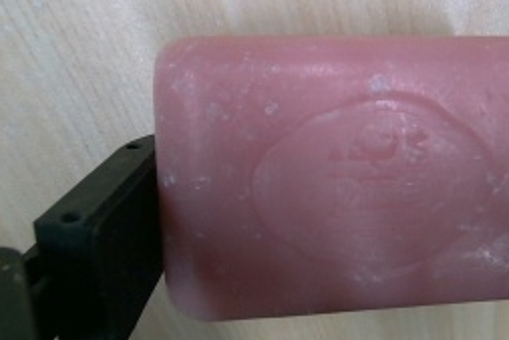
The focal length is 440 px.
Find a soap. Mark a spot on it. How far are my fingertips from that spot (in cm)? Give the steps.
Where the fingertips would meet: pixel (353, 153), depth: about 11.2 cm
Soap: pixel (363, 153), depth: about 7.5 cm
Forward = object depth - fingertip depth = 7.5 - 11.2 = -3.7 cm
Right of the fingertips: about -0.1 cm
Down from the fingertips: about -0.2 cm
Distance = sqrt(forward^2 + right^2 + down^2) = sqrt((-3.7)^2 + (-0.1)^2 + (-0.2)^2) = 3.7 cm
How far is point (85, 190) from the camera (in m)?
0.07
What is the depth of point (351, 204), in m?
0.08
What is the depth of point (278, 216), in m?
0.08
